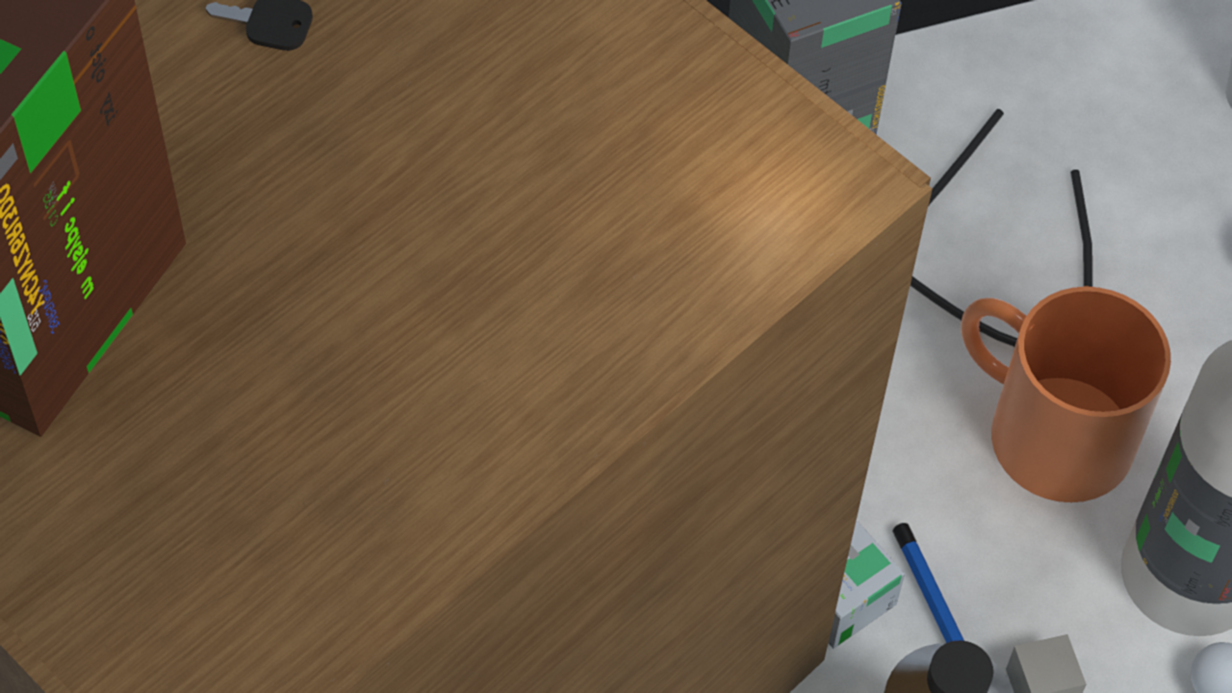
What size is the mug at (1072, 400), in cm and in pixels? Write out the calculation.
Physical span ≈ 12.0 cm
Opposite edges: (1059, 291), (1085, 501)
Span in the image = √((1085 - 1059)² + (501 - 291)²) = 212 px
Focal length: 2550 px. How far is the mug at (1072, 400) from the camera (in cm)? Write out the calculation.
Distance = focal length × physical span / span in the image = 2550 × 12.0 / 212 = 144.3 cm
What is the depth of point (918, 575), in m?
1.373
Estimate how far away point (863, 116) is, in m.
1.497
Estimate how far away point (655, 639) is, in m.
1.099
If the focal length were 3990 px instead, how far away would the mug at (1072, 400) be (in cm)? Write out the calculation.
Distance = focal length × physical span / span in the image = 3990 × 12.0 / 212 = 225.8 cm
